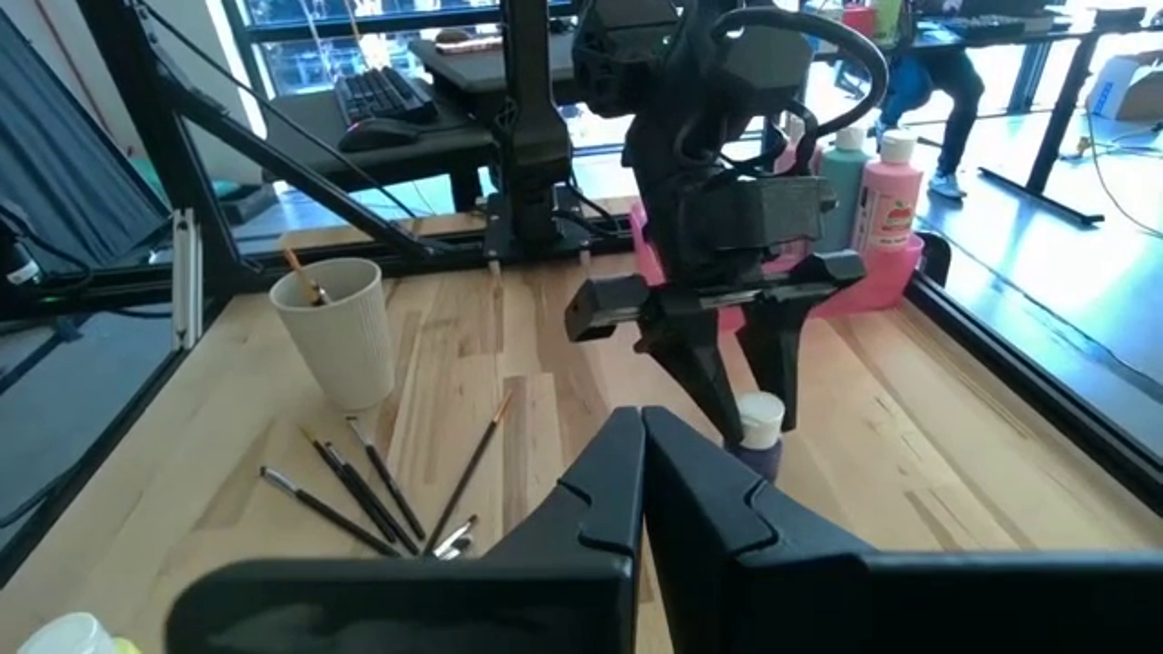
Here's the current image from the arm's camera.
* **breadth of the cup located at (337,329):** 67 millimeters
